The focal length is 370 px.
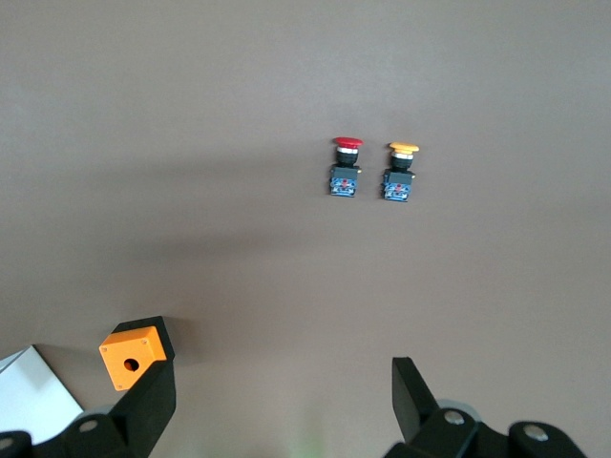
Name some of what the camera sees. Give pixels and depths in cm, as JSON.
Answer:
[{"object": "red button", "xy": [346, 167], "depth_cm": 49.7}, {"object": "twin", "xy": [401, 173], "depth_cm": 50.1}]

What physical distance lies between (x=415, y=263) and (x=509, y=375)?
278 mm

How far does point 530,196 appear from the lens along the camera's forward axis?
54.3 cm

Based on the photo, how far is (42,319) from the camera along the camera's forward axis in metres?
0.57

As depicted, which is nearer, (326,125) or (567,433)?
(326,125)

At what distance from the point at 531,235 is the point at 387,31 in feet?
1.21

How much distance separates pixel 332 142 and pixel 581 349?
55.3cm

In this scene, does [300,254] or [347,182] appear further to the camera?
[300,254]

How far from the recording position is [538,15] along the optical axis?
1.559 ft

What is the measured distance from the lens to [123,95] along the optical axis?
19.07 inches

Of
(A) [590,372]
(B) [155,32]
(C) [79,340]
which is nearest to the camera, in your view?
(B) [155,32]

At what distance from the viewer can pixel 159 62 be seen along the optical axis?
0.47 meters

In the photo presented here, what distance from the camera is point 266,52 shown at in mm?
476

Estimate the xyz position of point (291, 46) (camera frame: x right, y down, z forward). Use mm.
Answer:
(-21, -238, 475)

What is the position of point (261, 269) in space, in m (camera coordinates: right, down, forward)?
(-0.070, 0.059, 0.561)

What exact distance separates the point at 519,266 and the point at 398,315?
0.669 feet

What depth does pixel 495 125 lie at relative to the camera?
0.51m

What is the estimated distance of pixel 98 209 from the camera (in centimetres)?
52.5
